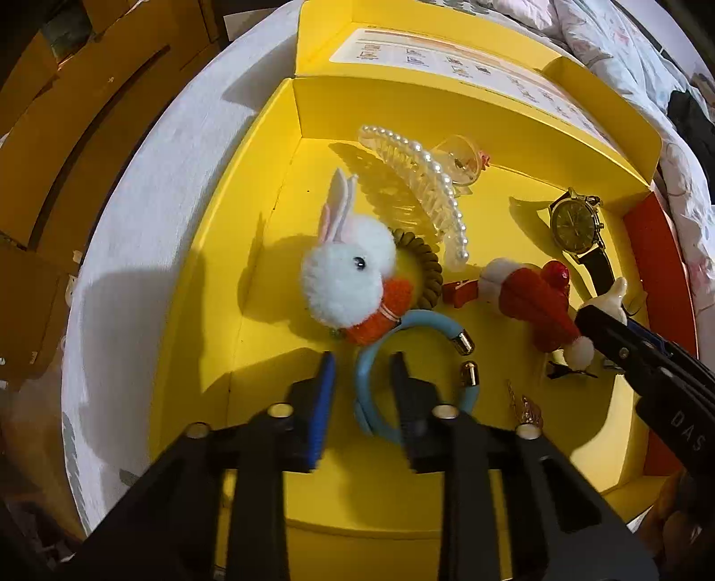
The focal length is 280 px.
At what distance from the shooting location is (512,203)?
0.543 feet

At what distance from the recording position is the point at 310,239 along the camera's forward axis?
15.1 centimetres

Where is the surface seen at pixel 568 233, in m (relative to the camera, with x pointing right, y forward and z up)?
(0.138, 0.141, 0.038)

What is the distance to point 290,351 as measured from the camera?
130 millimetres

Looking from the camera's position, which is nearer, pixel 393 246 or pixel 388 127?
pixel 393 246

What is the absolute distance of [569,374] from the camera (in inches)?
4.83

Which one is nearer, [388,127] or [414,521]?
[414,521]

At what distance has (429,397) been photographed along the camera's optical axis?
0.085m

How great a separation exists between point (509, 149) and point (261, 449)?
0.729 ft

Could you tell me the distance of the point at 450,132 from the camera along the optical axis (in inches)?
6.33

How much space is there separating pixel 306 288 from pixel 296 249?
69 mm

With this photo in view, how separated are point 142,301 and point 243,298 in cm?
7.1

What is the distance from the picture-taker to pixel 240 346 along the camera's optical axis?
0.426 feet

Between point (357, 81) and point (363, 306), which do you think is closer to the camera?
point (363, 306)

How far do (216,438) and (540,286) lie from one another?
0.141 meters

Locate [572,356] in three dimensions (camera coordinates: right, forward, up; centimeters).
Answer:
(8.9, 8.8, -2.7)

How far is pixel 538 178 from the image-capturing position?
176mm

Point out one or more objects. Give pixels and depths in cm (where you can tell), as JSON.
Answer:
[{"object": "white rabbit pom-pom", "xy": [345, 280], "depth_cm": 8.6}, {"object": "yellow box", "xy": [250, 249], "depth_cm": 13.5}, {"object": "blue bracelet", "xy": [416, 379]}]
